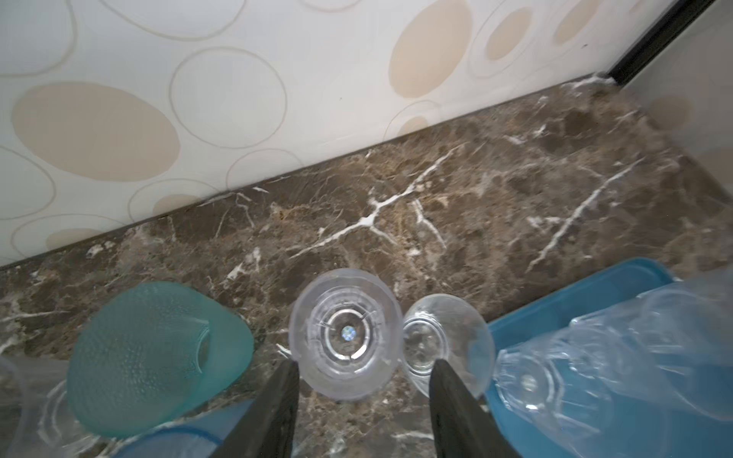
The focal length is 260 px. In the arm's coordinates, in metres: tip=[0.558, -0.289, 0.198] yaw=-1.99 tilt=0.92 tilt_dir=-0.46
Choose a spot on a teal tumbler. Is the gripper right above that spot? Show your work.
Teal tumbler: pixel (169, 371)
Spot straight below the gripper: (354, 364)
Error right in the image ≈ -0.113 m
Error up in the image ≈ -0.002 m
Image right, in the arm's axes = (cos(yaw), sin(yaw)) = (cos(-1.99), sin(-1.99)) = (-0.407, -0.913)
Image up, in the arm's axes = (-sin(yaw), cos(yaw)) = (0.913, -0.407)
Move = error right * image right + error up * image up = -0.113 * (-0.407, -0.913) + (-0.002) * (0.913, -0.407) = (0.044, 0.104) m
Target = tip + move = (0.558, -0.289) + (0.044, 0.104) = (0.602, -0.185) m
Distance to move = sqrt(0.044^2 + 0.104^2) = 0.113 m
Lined up (within 0.02 m)? 0.113 >= 0.02, so no
